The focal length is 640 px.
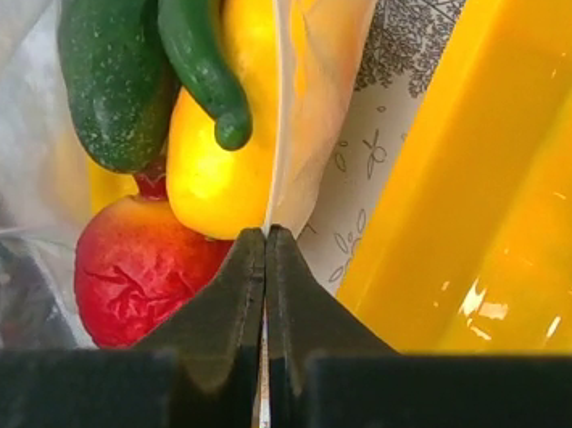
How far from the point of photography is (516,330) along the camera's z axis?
0.224m

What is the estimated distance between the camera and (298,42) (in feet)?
0.598

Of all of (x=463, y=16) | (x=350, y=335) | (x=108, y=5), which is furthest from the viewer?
(x=108, y=5)

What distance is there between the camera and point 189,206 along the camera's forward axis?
0.200 metres

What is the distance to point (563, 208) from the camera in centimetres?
21.3

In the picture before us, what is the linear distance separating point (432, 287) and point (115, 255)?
108mm

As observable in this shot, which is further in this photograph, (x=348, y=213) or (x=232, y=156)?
(x=348, y=213)

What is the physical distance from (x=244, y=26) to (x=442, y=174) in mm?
74

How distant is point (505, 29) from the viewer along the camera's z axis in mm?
172

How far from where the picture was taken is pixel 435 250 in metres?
0.203

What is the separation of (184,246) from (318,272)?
8.6 centimetres

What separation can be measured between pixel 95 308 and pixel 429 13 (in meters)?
0.171

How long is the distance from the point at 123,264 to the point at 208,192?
0.046 meters

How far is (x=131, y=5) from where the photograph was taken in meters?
0.197

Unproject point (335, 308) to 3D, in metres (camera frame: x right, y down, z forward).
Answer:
(0.008, 0.014, 0.097)

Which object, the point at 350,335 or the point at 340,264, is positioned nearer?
the point at 350,335

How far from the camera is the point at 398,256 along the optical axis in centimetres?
19.0

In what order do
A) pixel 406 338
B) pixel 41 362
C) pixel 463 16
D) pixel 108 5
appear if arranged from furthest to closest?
pixel 406 338, pixel 108 5, pixel 463 16, pixel 41 362

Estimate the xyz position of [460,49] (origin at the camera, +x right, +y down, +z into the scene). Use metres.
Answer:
(0.048, -0.046, 0.173)

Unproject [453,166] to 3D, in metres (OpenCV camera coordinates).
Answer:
(0.049, -0.014, 0.187)

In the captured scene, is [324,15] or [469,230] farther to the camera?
[469,230]

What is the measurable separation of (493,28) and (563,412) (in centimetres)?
15.4

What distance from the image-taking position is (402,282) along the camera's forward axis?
0.654 ft
